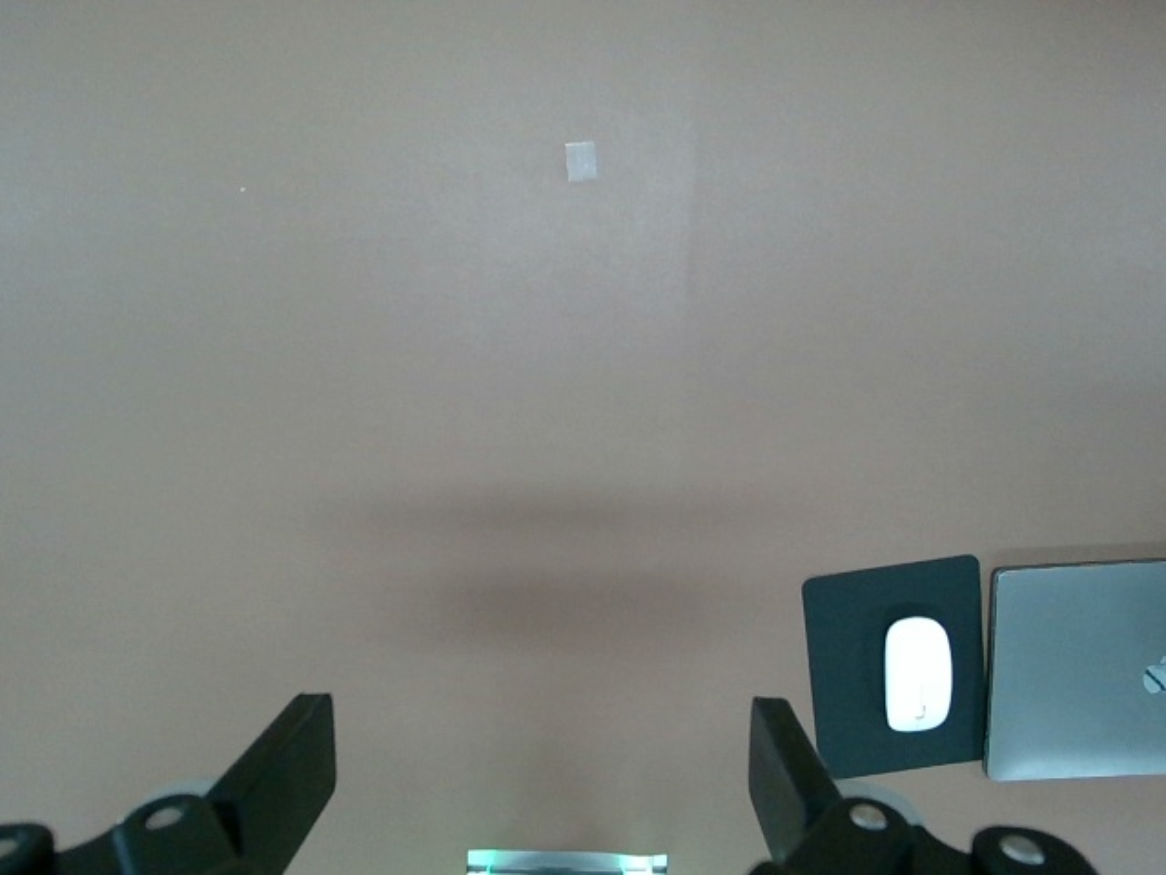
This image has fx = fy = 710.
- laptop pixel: column 1086, row 666
